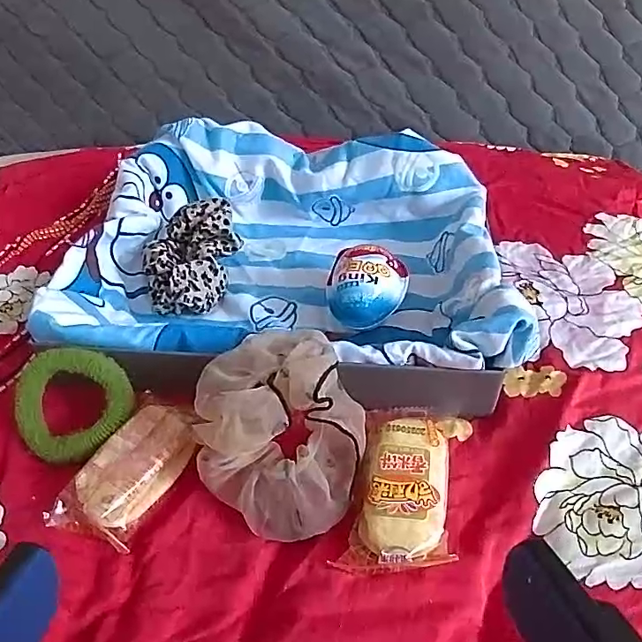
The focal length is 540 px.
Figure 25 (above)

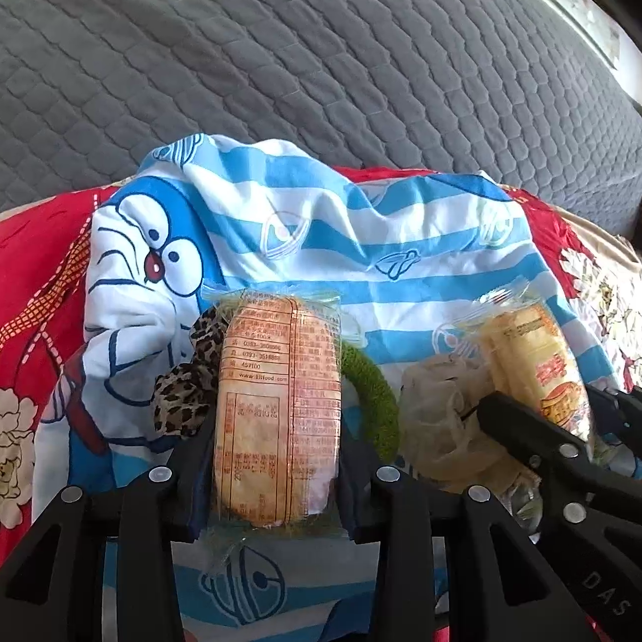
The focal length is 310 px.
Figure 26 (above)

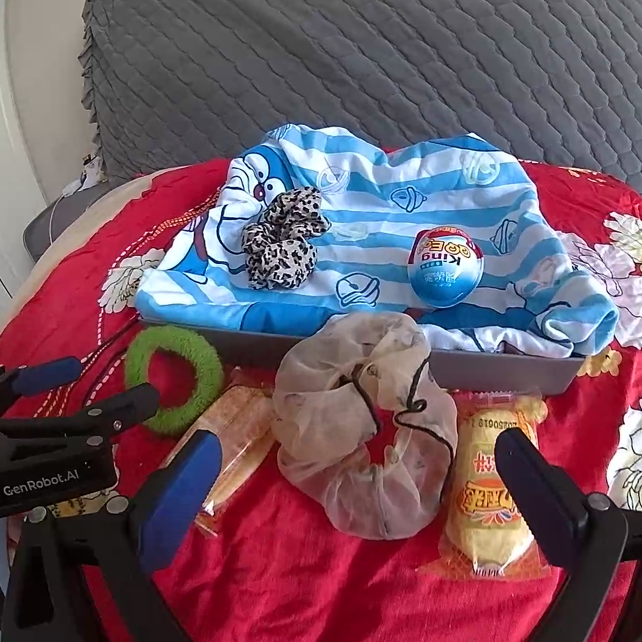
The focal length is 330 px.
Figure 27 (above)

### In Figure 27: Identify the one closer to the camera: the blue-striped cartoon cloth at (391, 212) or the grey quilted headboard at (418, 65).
the blue-striped cartoon cloth

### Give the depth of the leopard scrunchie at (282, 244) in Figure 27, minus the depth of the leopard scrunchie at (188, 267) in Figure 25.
-12.7 centimetres

